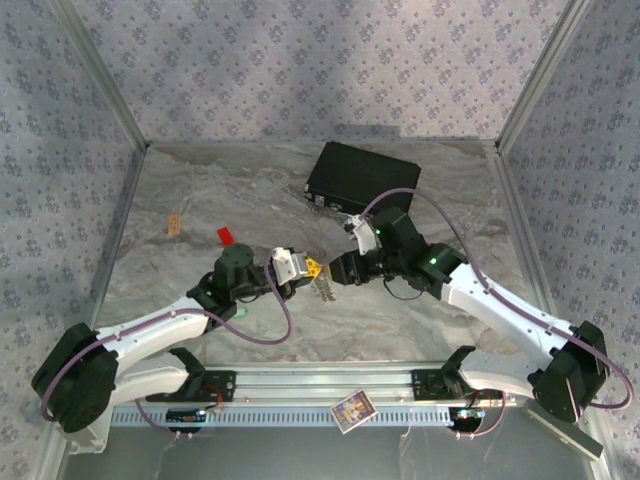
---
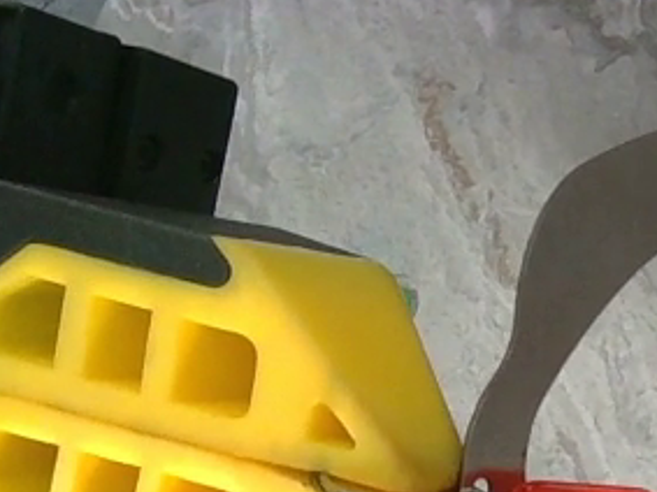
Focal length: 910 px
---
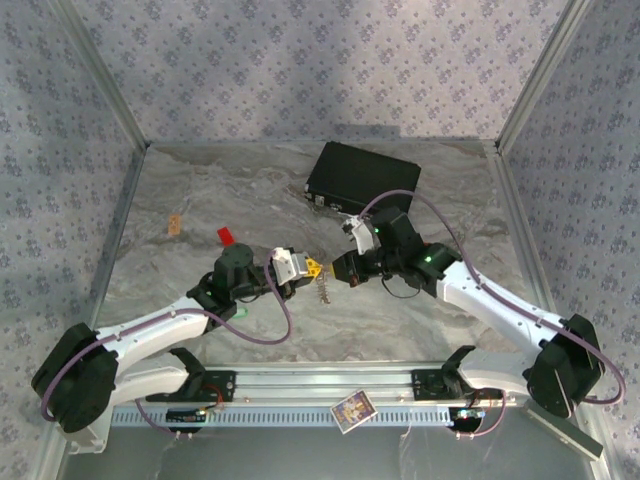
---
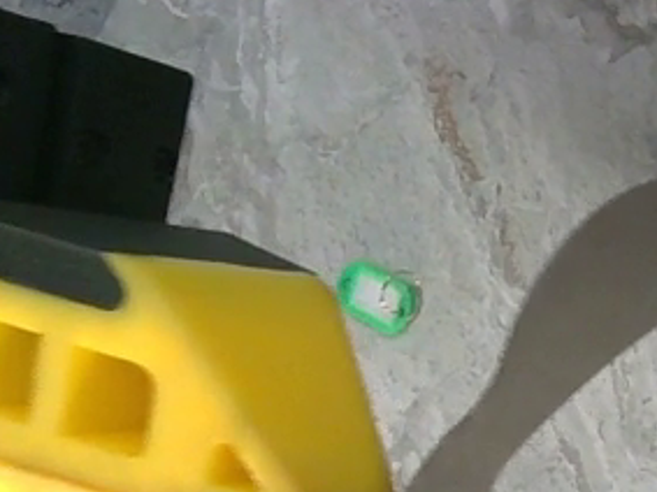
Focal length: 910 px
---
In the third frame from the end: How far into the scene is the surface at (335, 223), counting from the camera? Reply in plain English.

424mm or so.

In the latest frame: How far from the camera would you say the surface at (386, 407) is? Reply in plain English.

It's 358mm away.

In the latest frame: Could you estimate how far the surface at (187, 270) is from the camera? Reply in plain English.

Depth: 102mm.

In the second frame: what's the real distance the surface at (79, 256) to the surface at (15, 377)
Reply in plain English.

The distance is about 17mm.

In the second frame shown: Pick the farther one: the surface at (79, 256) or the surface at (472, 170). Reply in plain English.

The surface at (472, 170).

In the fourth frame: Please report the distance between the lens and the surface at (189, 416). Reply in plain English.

Roughly 97mm from the viewpoint.

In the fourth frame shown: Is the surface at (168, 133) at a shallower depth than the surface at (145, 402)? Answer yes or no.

No

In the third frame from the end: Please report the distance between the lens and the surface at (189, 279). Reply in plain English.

111mm from the camera.

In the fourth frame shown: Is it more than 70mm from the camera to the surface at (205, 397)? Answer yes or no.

Yes

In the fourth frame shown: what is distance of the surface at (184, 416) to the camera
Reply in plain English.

The surface at (184, 416) sits about 97mm away.

